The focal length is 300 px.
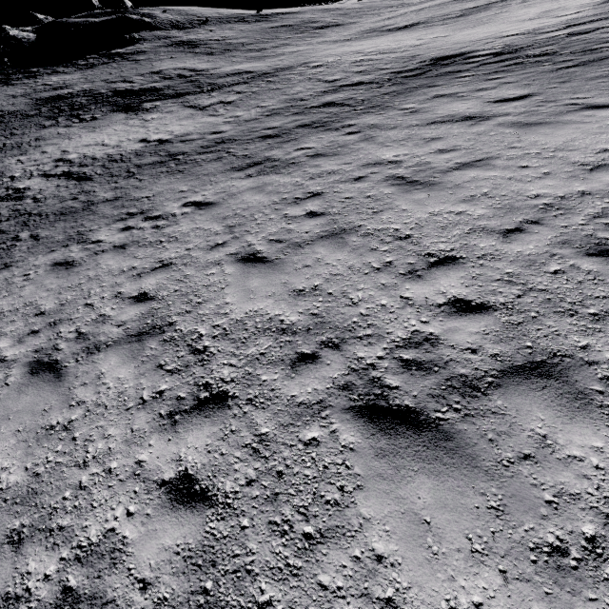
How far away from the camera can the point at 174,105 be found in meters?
21.8

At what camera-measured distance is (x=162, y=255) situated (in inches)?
288

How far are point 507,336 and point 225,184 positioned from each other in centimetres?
919

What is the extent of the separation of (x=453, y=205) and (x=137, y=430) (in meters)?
6.67

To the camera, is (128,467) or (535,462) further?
(128,467)

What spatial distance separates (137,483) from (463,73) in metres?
18.3

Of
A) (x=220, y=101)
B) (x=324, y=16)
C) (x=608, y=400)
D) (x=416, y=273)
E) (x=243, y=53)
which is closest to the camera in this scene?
(x=608, y=400)

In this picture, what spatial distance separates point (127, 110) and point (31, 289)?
70.4 ft

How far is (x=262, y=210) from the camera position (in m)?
7.91

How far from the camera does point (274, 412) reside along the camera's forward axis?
145 inches

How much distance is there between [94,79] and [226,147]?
30.1m

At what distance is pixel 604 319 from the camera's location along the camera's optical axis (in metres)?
3.62

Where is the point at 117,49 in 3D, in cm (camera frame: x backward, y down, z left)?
(-4178, -3506, 2566)

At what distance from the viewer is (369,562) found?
2.52 m

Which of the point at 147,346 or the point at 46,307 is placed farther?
the point at 46,307

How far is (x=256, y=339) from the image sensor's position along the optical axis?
464 centimetres

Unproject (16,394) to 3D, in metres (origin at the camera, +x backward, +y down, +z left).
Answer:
(-4.93, 1.45, 4.66)

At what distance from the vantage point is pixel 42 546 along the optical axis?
318 cm

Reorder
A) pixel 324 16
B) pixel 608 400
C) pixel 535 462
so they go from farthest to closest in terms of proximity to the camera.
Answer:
1. pixel 324 16
2. pixel 608 400
3. pixel 535 462

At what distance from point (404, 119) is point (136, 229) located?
9705mm

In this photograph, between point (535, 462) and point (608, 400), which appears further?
point (608, 400)

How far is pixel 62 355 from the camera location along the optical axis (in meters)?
5.39

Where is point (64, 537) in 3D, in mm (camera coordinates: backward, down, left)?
(-3199, 2444, 2524)
